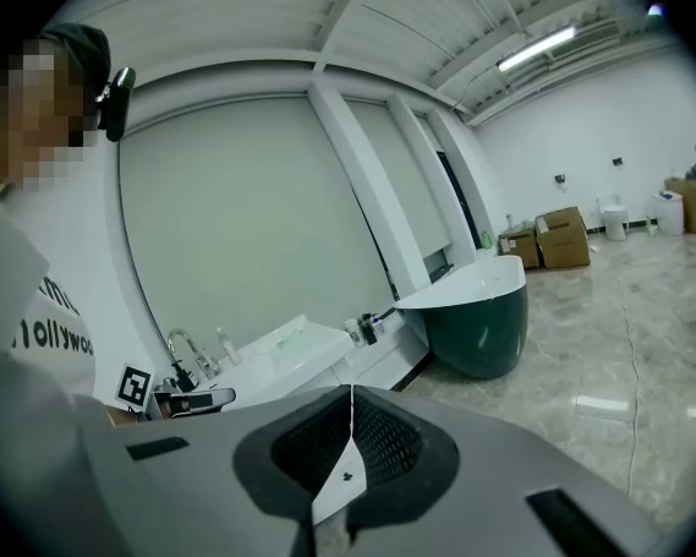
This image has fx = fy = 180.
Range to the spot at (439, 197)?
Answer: 5.9 feet
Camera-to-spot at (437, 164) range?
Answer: 5.5 feet
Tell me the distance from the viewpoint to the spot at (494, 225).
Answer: 6.9 feet
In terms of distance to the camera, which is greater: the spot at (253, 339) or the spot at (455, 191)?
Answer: the spot at (455, 191)
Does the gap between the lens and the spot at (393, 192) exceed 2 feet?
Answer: yes
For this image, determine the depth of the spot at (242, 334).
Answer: 3.1 feet
